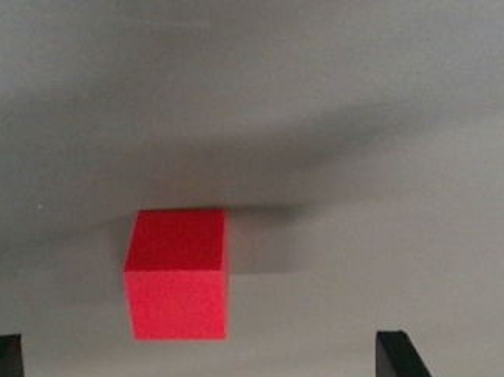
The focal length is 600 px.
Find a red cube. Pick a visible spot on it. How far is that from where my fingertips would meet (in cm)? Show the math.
Where the fingertips would meet: pixel (200, 344), depth ~ 16.4 cm
Red cube: pixel (177, 271), depth ~ 20.9 cm
Forward = object depth - fingertip depth = 20.9 - 16.4 = 4.5 cm
Right of the fingertips ~ -1.1 cm
Down from the fingertips ~ -0.9 cm
Straight-line distance = sqrt(forward**2 + right**2 + down**2) = sqrt(4.5**2 + (-1.1)**2 + (-0.9)**2) = 4.7 cm
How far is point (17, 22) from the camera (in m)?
0.198
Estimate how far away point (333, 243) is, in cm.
24.3
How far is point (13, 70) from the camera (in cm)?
20.7
